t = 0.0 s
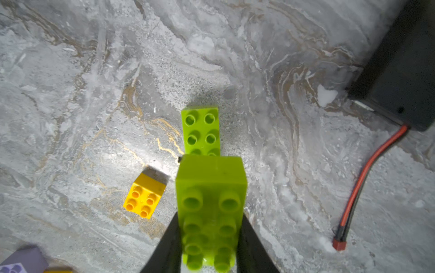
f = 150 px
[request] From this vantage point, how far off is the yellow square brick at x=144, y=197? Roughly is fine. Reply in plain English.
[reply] The depth of the yellow square brick at x=144, y=197 is 160 millimetres.
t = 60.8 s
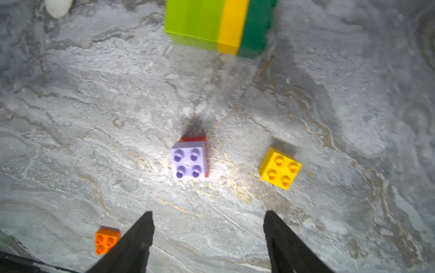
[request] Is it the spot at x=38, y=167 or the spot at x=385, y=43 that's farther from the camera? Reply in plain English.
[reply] Comparing how far the spot at x=38, y=167 and the spot at x=385, y=43 are from the camera, the farther is the spot at x=38, y=167.
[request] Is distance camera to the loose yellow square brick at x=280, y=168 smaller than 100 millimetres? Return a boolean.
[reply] false
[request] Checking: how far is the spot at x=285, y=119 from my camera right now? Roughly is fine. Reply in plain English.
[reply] The range from the camera to the spot at x=285, y=119 is 172 millimetres.
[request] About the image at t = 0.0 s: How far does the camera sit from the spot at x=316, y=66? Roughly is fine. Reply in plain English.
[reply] In camera coordinates, the spot at x=316, y=66 has a depth of 150 millimetres.
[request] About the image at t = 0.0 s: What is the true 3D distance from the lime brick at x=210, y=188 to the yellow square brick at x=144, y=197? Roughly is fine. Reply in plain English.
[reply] The estimated distance from the yellow square brick at x=144, y=197 to the lime brick at x=210, y=188 is 121 millimetres.
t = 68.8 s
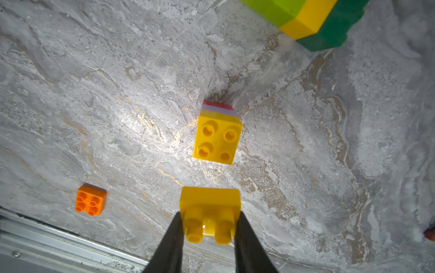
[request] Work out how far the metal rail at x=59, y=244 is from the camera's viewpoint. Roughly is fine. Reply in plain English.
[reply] The camera is separated from the metal rail at x=59, y=244 by 232 millimetres.
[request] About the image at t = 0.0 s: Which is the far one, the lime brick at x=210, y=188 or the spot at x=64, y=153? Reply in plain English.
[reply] Of the lime brick at x=210, y=188 and the spot at x=64, y=153, the one sitting further away is the spot at x=64, y=153.
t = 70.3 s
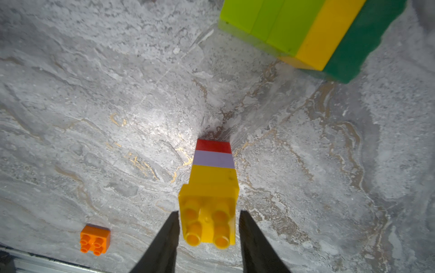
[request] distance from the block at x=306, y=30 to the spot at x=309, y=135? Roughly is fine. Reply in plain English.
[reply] The distance separating the block at x=306, y=30 and the spot at x=309, y=135 is roughly 89 millimetres.
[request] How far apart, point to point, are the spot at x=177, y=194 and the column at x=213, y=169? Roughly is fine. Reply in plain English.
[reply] The distance of the spot at x=177, y=194 from the column at x=213, y=169 is about 88 millimetres.
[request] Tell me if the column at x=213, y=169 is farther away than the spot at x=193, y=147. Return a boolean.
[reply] false
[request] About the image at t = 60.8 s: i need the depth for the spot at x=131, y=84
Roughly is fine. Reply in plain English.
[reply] The camera sees the spot at x=131, y=84 at a depth of 175 millimetres.
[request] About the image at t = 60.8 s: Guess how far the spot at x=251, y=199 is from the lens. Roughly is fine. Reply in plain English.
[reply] The range from the camera to the spot at x=251, y=199 is 195 millimetres.
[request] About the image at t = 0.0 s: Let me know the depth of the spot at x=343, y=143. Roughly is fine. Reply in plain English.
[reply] As far as I can tell, the spot at x=343, y=143 is 169 millimetres from the camera.
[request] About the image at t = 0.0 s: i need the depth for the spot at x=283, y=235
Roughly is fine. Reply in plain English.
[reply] Seen from the camera, the spot at x=283, y=235 lies at a depth of 198 millimetres.
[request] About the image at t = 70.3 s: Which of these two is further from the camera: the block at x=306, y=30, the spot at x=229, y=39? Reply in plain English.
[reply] Looking at the block at x=306, y=30 and the spot at x=229, y=39, the one further back is the spot at x=229, y=39.
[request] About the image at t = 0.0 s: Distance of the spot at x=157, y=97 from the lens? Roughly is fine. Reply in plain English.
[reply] The distance from the camera to the spot at x=157, y=97 is 154 millimetres.
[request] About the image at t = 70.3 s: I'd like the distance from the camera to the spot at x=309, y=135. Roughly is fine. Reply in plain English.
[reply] Measured from the camera, the spot at x=309, y=135 is 143 millimetres away.
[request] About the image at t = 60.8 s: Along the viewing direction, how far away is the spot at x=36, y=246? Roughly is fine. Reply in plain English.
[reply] The spot at x=36, y=246 sits 238 millimetres from the camera.
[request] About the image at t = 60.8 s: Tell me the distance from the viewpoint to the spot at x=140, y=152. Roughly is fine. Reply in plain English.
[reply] The estimated depth of the spot at x=140, y=152 from the camera is 192 millimetres.
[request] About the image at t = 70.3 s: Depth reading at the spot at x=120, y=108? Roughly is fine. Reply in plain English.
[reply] The spot at x=120, y=108 appears at a camera distance of 133 millimetres.
